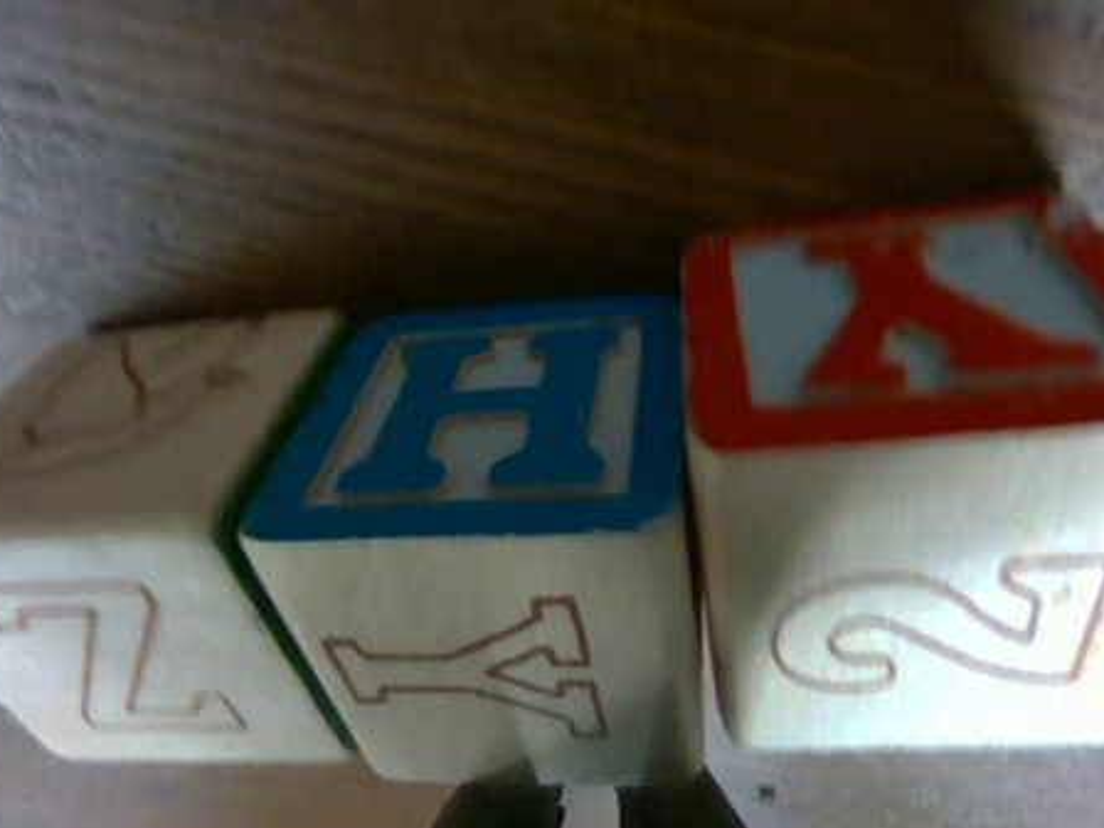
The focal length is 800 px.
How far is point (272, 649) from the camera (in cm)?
6.1
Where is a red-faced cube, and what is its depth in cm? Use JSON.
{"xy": [979, 420], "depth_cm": 4.4}
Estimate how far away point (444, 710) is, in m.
0.062
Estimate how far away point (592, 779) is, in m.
0.066
